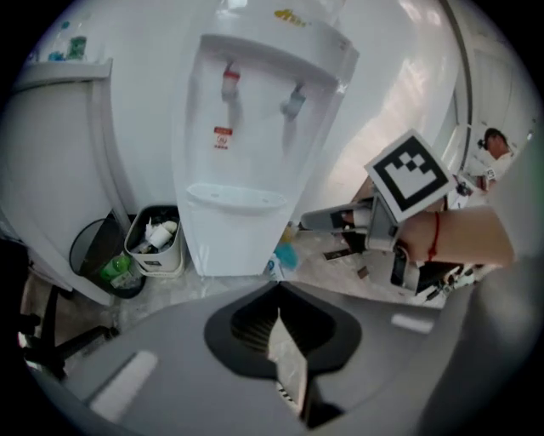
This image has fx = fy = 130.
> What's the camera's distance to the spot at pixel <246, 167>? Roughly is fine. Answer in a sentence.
The camera sees the spot at pixel <246, 167> at a depth of 262 mm.
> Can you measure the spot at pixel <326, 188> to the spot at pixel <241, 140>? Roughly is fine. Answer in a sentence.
The 3D distance between the spot at pixel <326, 188> and the spot at pixel <241, 140> comes to 615 mm.
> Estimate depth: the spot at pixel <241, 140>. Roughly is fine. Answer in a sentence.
The picture puts the spot at pixel <241, 140> at a depth of 223 mm.
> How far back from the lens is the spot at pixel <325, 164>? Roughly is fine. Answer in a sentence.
From the look of it, the spot at pixel <325, 164> is 598 mm from the camera.
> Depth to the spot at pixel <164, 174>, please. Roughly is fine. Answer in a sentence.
The spot at pixel <164, 174> appears at a camera distance of 406 mm.
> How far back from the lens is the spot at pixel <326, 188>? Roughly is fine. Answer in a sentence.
The spot at pixel <326, 188> appears at a camera distance of 712 mm.
